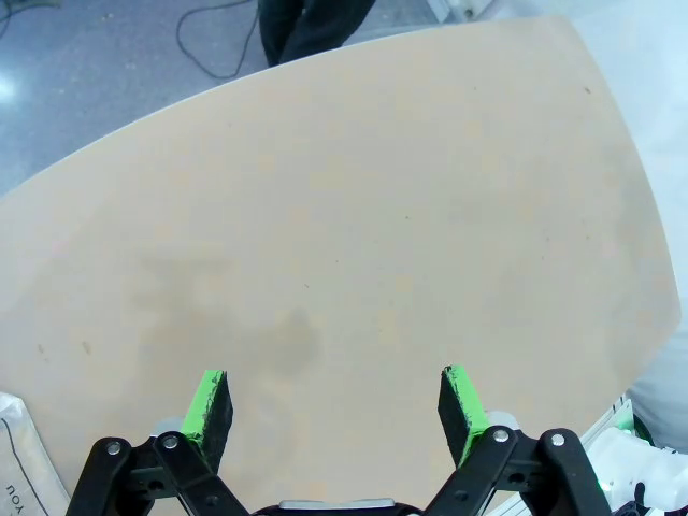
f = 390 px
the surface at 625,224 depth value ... 48.0 cm.
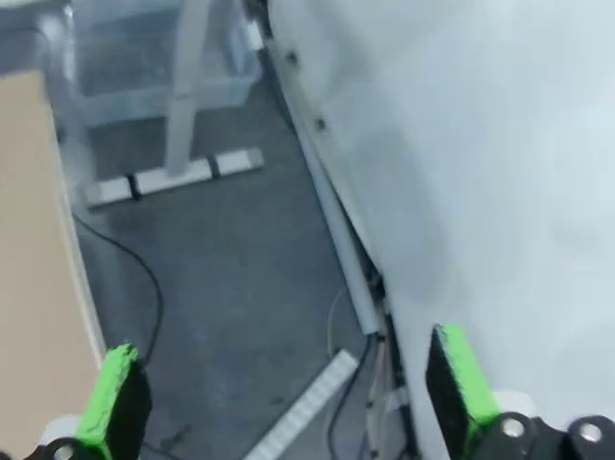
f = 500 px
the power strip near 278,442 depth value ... 117.6 cm.
